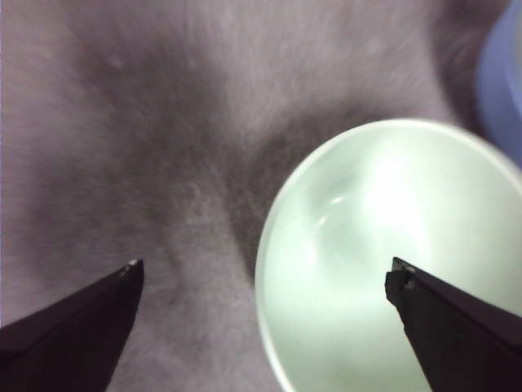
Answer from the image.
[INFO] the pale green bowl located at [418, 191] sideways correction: right: 7.9 cm
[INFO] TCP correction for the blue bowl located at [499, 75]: right: 12.2 cm; up: 6.3 cm
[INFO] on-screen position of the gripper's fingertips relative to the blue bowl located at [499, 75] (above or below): below
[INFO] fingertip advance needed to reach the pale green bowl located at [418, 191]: 6.9 cm
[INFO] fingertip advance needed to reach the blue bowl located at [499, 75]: 8.9 cm
